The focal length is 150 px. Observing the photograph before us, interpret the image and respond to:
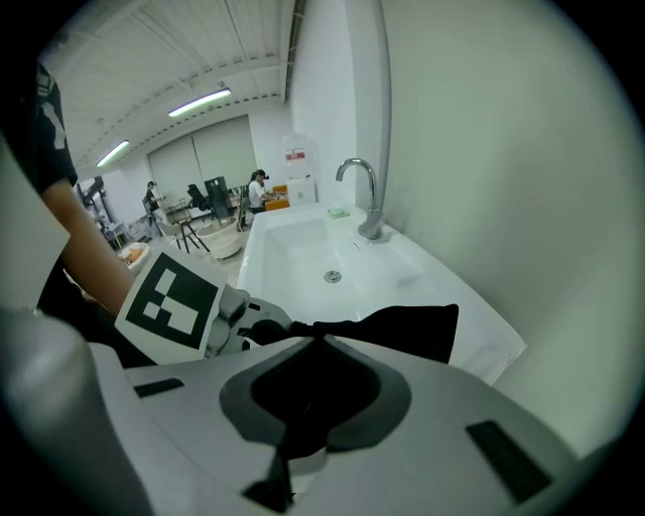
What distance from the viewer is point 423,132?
1.189 ft

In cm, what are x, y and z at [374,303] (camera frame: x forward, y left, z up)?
(41.3, -15.2, -13.0)

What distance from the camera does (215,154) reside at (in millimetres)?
2969

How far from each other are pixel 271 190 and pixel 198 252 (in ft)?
7.662

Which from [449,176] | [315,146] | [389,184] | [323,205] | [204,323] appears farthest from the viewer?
[315,146]

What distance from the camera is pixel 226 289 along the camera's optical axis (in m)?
0.115

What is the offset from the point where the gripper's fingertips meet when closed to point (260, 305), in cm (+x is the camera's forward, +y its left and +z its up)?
(5.6, 6.3, -0.1)

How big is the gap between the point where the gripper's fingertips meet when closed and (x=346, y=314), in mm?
364

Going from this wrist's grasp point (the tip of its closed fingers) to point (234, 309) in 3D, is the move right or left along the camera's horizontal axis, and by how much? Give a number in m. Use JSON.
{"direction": "left", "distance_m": 0.066}

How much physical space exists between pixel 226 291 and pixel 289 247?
624 millimetres

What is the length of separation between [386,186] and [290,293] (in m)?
0.634

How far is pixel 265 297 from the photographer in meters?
0.381

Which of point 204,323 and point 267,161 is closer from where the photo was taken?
point 204,323

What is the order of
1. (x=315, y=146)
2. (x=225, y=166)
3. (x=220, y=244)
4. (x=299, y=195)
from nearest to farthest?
1. (x=315, y=146)
2. (x=299, y=195)
3. (x=220, y=244)
4. (x=225, y=166)

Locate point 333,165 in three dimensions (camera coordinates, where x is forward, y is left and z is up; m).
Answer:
(0.878, -0.073, 0.592)

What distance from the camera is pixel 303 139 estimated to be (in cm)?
127.2

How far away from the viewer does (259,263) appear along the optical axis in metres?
0.460

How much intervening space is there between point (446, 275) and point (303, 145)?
1584mm

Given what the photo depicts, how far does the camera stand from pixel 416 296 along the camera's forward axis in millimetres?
324

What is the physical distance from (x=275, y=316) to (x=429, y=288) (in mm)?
361

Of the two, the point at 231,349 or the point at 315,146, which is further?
the point at 315,146

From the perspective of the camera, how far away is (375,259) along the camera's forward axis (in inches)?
17.43

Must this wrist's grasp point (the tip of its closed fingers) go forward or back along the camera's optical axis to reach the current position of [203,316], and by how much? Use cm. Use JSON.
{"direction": "back", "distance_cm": 1.9}

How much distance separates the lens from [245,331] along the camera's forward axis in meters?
0.136

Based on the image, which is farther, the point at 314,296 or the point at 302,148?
the point at 302,148

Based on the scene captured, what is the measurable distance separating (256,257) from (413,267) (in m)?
0.479

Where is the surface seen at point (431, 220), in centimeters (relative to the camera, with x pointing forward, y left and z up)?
(44.8, -38.0, 13.2)
